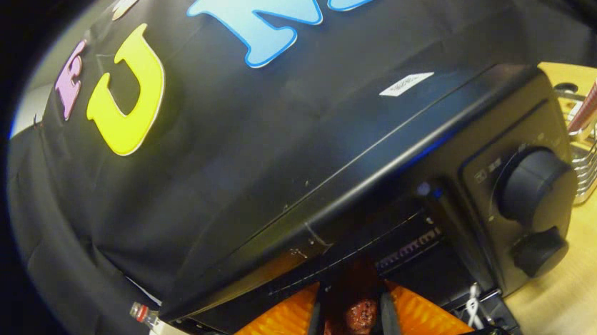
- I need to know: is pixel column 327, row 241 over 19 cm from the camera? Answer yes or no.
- no
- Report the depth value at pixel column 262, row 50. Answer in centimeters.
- 37.6 cm from the camera.
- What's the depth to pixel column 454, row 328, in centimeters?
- I'd estimate 6.0 cm.
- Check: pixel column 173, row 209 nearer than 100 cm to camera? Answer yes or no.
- yes
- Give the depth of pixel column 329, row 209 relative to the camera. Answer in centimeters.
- Approximately 7.7 cm.
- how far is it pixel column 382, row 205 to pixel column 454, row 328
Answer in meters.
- Somewhere around 0.080 m.
